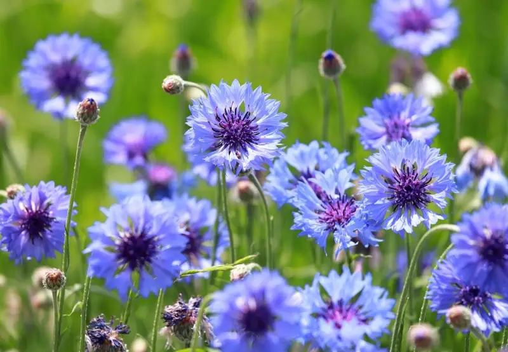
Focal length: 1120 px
From the camera, how far is the blue cornflower seen at (236,128)?
about 18.2 inches

Width across the blue cornflower seen at (236,128), please.
about 1.6 inches

Can you estimate how far the blue cornflower seen at (236,128) is from the flower stem seen at (67,222)?
about 3.1 inches

Can the hand, opened 0.3 inches, get around the purple flower center seen at (235,131)? Write 1 for yes and 0 for no.
0

From the camera, how far is the purple flower center seen at (235,131)?
about 18.1 inches

